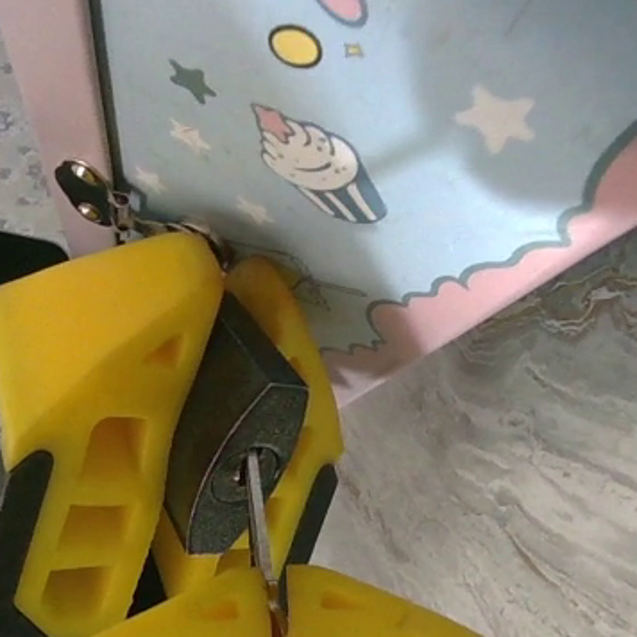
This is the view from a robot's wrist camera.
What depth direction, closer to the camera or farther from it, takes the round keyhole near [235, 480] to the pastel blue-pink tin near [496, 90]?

closer

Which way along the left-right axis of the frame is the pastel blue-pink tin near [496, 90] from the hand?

right

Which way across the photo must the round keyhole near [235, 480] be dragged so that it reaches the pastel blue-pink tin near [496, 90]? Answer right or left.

right

